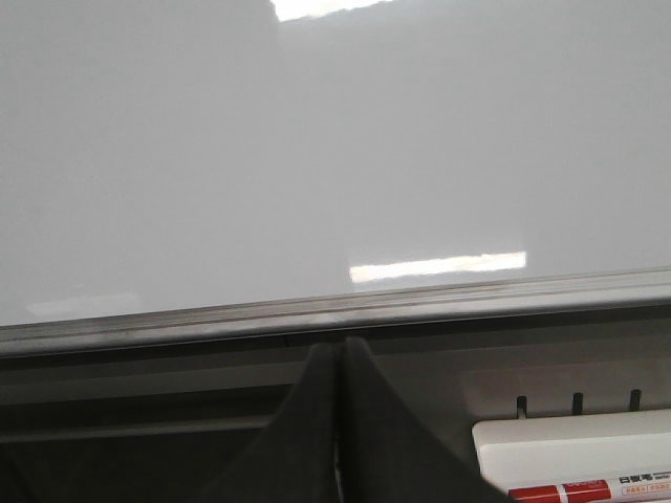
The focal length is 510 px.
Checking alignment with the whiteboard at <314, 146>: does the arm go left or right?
left
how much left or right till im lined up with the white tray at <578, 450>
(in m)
0.172 metres right
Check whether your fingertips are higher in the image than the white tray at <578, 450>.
yes
